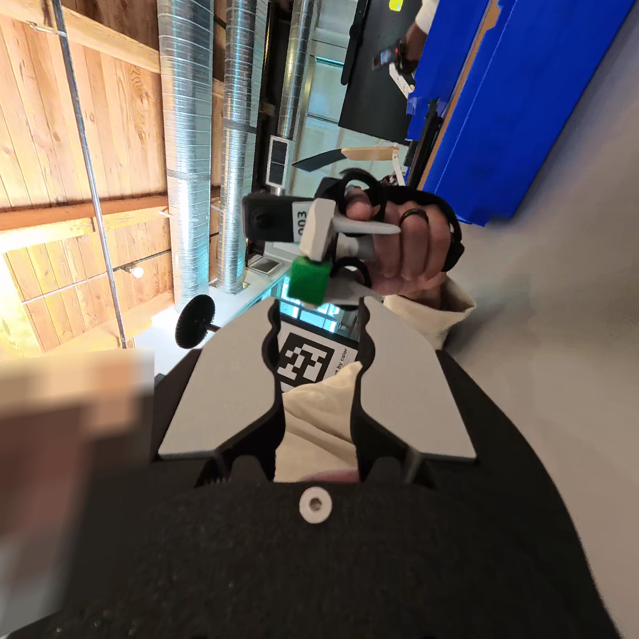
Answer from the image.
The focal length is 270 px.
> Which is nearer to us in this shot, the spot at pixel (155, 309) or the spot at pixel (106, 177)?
the spot at pixel (106, 177)
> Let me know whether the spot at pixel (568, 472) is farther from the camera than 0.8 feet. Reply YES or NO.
NO
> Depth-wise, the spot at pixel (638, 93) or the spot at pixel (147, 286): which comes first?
the spot at pixel (638, 93)
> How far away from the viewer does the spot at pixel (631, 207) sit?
0.6 feet
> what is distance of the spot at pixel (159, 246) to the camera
11.1 feet
